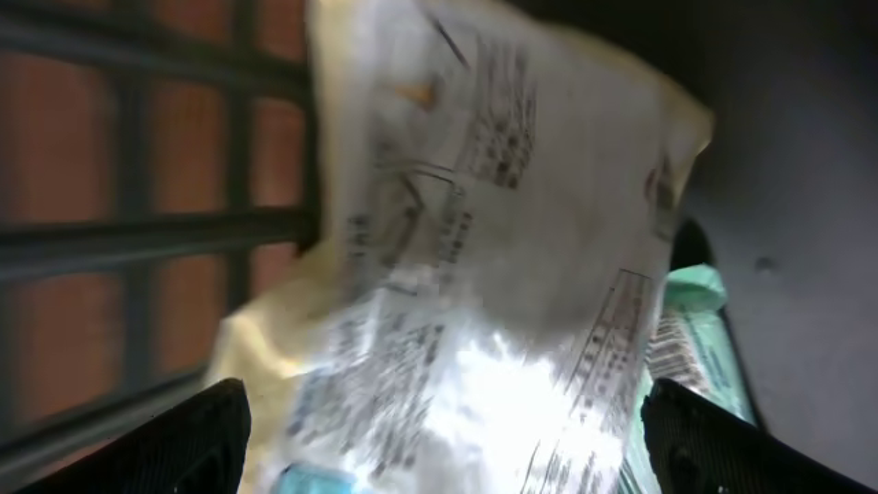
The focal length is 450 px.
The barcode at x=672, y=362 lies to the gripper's right.
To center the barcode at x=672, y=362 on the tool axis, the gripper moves 0.080 m to the right and 0.030 m down.
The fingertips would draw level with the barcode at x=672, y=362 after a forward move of 0.049 m.
